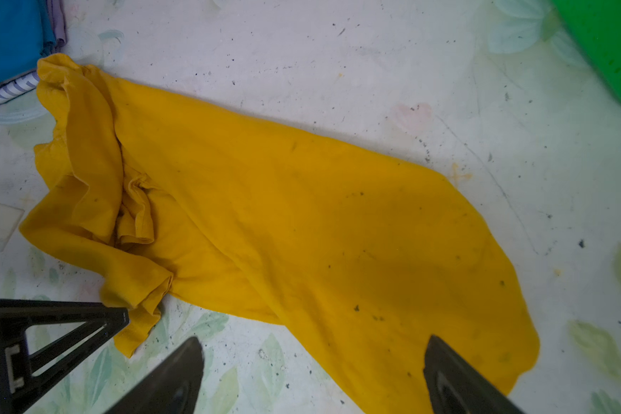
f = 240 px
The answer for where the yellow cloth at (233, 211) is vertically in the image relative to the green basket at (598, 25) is down.
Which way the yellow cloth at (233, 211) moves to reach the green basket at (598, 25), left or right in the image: right.
